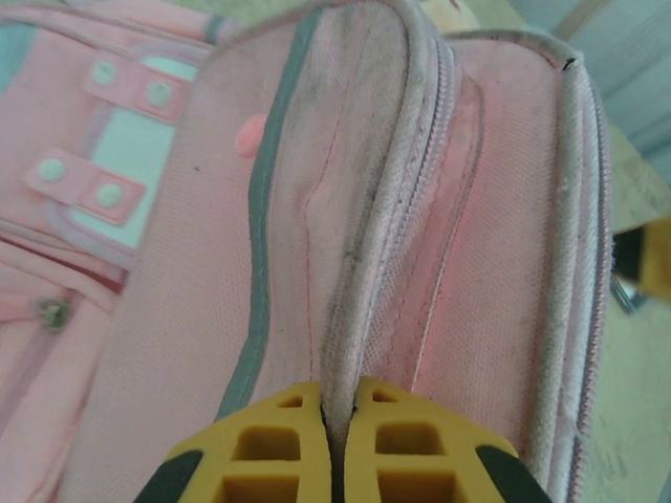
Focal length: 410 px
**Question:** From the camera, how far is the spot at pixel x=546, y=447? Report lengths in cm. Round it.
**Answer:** 8 centimeters

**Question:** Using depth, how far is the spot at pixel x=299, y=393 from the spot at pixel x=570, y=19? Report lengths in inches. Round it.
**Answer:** 30 inches

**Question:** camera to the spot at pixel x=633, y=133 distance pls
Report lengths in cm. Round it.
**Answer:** 63 centimeters

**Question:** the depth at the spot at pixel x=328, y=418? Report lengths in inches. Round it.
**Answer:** 3 inches

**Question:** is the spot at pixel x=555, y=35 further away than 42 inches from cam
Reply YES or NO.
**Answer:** NO

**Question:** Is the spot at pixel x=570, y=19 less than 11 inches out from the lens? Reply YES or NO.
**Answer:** NO

